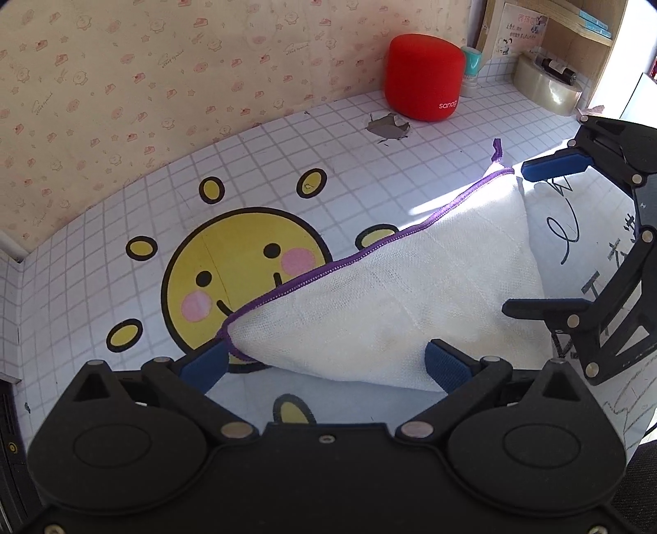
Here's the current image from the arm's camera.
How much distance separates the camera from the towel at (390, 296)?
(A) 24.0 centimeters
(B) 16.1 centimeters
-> B
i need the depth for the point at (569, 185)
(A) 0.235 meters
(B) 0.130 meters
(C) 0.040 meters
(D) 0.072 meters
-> A
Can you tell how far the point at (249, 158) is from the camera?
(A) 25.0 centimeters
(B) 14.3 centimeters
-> A
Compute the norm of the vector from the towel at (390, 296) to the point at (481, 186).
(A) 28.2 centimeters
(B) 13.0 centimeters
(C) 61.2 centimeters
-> B
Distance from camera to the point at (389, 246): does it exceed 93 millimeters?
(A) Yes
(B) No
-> A
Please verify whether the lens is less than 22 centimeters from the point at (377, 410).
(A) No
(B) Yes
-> B
